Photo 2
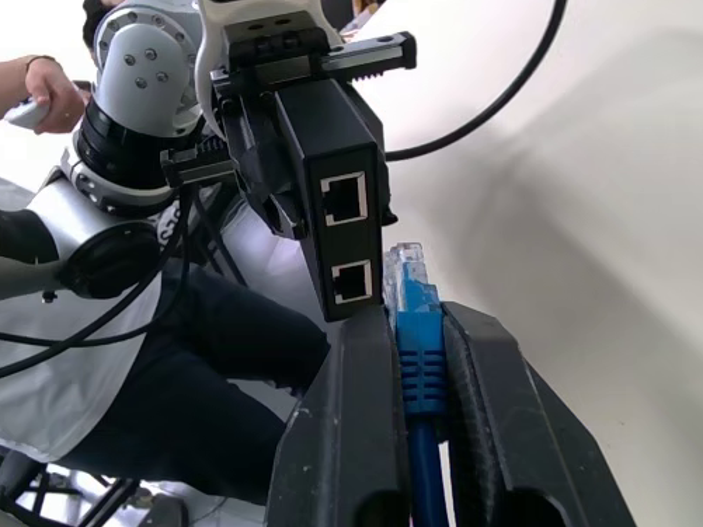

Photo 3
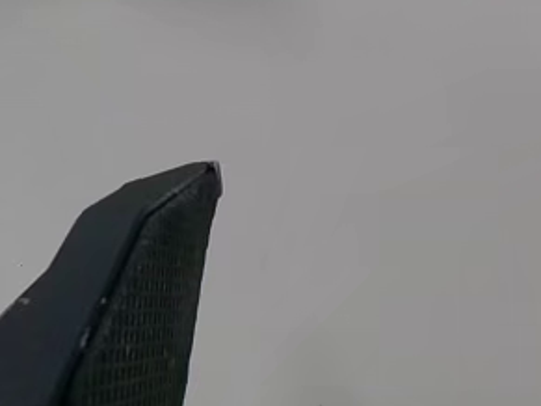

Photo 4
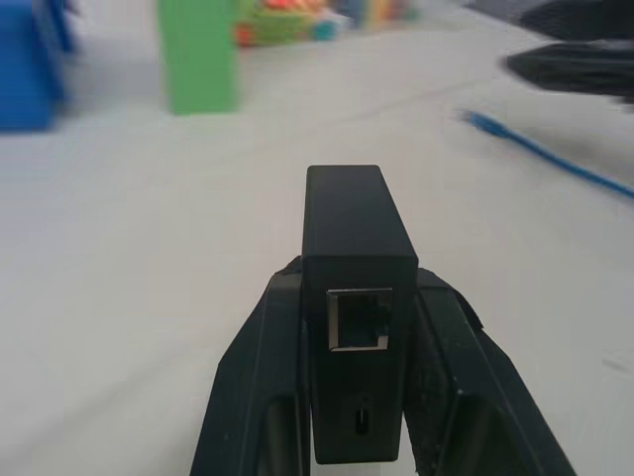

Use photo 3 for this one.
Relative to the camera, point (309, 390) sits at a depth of 183 mm.
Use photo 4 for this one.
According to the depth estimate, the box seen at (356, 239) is 71 mm from the camera.
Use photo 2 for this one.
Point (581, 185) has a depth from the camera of 257 mm.
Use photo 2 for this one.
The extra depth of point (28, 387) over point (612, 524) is 624 mm.
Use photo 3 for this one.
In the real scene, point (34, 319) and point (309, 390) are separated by 124 mm, point to point.
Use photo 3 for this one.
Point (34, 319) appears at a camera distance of 69 mm.
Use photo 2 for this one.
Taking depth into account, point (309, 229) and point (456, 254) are 162 mm apart.
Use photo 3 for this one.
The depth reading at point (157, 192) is 89 mm.
